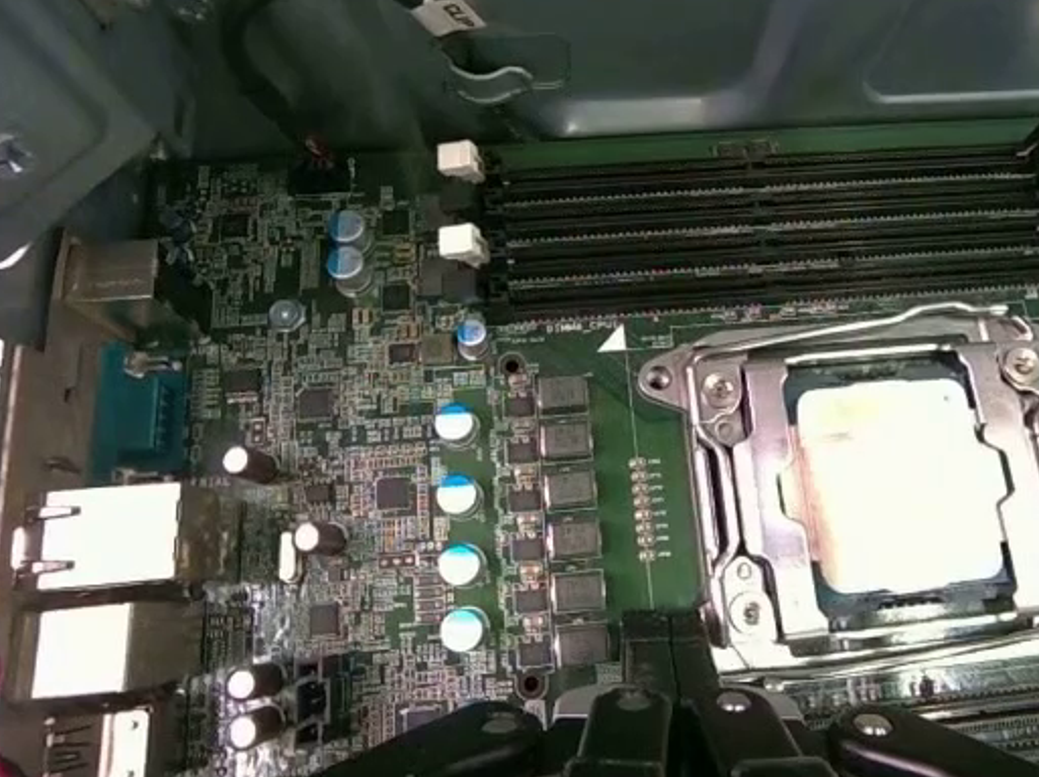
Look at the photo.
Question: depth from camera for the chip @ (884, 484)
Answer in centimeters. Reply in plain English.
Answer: The chip @ (884, 484) appears at a camera distance of 16.8 cm.

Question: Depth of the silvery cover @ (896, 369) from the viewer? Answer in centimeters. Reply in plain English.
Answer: The silvery cover @ (896, 369) has a depth from the camera of 18.2 cm.

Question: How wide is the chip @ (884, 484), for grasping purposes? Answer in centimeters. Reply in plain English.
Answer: The chip @ (884, 484) is approximately 4.5 cm in width.

